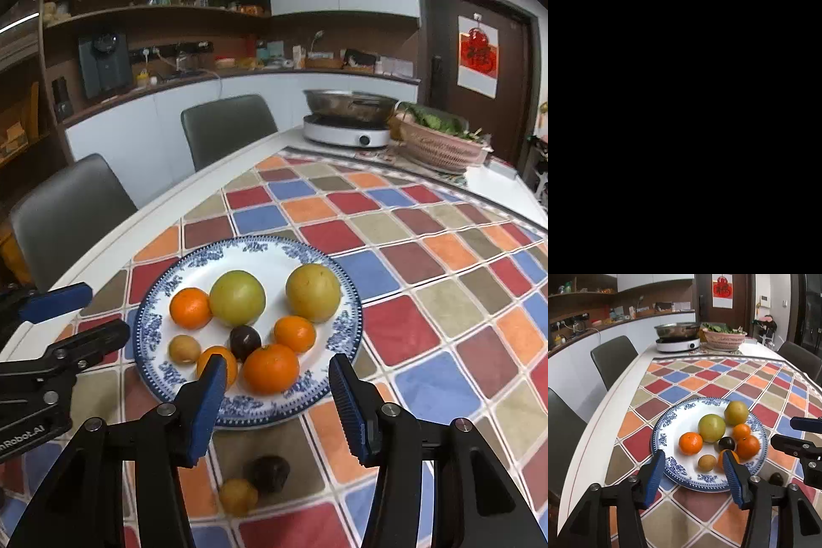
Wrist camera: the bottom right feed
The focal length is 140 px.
<question>How much more distant from the viewpoint is the smooth white tabletop located at (611, 409) than the spot at pixel (788, 467), in inches? Round it. Reply in plain English.</question>
<answer>Estimated 7 inches.</answer>
<question>Looking at this photo, what's the depth of the spot at pixel (661, 443), in inches? Round it. Reply in plain English.</question>
<answer>Approximately 9 inches.</answer>
<question>Taking the spot at pixel (695, 523) as the reference, how far behind it is the spot at pixel (788, 376) in depth, in inches? Round it. Reply in plain English.</question>
<answer>The spot at pixel (788, 376) is 12 inches farther back.</answer>
<question>More than 10 inches between the camera and the spot at pixel (615, 349)? Answer yes or no.</question>
<answer>Yes</answer>
<question>What's the distance from my viewpoint to the spot at pixel (634, 340), in inches? Round it. Reply in plain English.</question>
<answer>It's about 64 inches away.</answer>
<question>Along the viewing direction, how far away is the spot at pixel (774, 470), in inches? Round it. Reply in plain English.</question>
<answer>About 7 inches.</answer>
<question>Report the point-to-point distance between the spot at pixel (634, 340) and the smooth white tabletop located at (611, 409). (in inches) Round it. Reply in plain English.</question>
<answer>The distance is about 65 inches.</answer>
